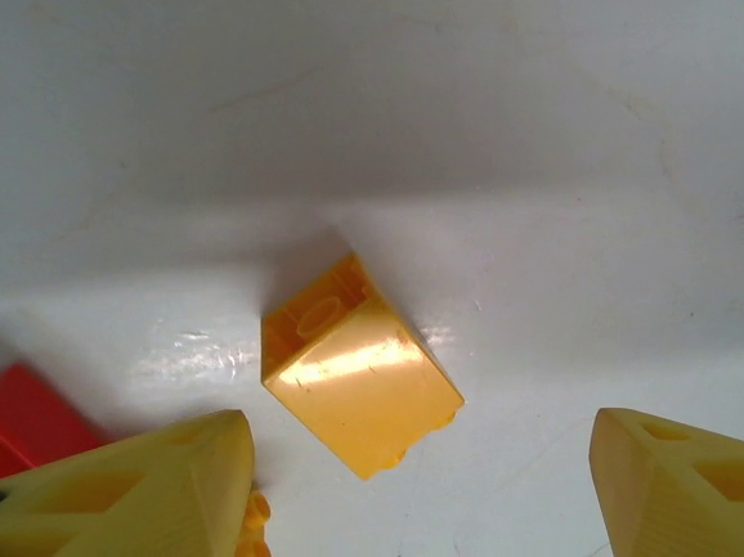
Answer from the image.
### Were the red brick at (39, 418) swapped with the skewed yellow brick at (361, 377), would the red brick at (39, 418) move toward the right side of the frame?
yes

### Imagine looking back at the camera from the far side of the scene. Would the skewed yellow brick at (361, 377) be on your right or left compared to the red brick at (39, 418)?
left

